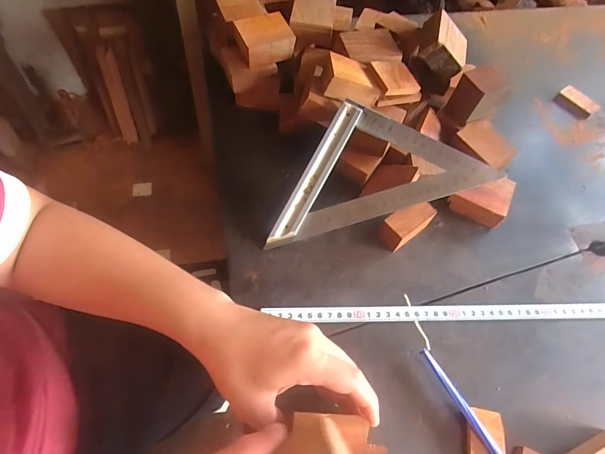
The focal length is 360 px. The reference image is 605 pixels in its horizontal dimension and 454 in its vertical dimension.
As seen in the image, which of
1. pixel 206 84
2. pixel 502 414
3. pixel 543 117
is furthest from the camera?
pixel 206 84

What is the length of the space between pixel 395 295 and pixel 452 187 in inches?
5.09

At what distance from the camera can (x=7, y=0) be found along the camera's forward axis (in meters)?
1.268

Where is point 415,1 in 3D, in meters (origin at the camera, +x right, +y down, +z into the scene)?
(0.229, -0.455, 0.724)

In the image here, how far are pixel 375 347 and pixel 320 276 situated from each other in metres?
0.088

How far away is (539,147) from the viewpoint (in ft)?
1.575

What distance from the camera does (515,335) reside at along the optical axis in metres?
0.364

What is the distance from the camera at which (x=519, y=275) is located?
1.296 ft

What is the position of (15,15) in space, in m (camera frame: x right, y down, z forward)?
(-1.042, -0.767, 1.300)

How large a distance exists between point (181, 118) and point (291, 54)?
1.162 m

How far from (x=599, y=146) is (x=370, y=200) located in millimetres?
366

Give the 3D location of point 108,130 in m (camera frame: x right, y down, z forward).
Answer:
(-0.863, -0.431, 1.592)

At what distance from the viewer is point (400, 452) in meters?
0.311

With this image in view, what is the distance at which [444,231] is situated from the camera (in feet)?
1.365

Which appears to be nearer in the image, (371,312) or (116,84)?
(371,312)

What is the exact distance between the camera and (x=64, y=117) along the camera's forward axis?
4.405 ft

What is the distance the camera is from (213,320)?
0.279 metres

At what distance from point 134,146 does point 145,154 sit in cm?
6.4

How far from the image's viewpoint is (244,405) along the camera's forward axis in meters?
0.266

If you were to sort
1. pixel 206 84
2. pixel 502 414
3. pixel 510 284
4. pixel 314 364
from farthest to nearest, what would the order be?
pixel 206 84 → pixel 510 284 → pixel 502 414 → pixel 314 364

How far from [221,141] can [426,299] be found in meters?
1.239

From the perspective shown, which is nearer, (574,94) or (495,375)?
(495,375)
